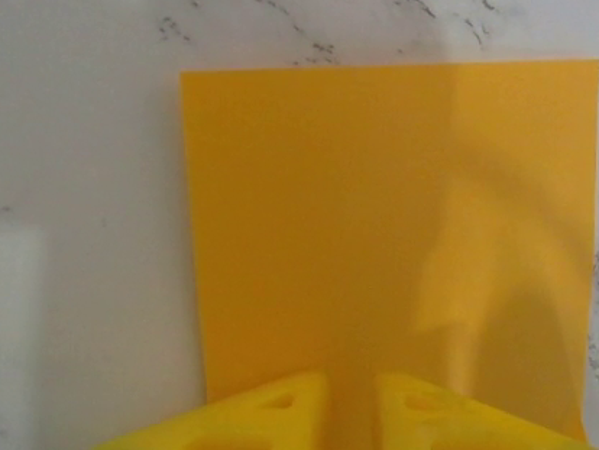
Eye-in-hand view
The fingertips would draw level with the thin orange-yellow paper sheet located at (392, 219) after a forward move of 1.6cm.
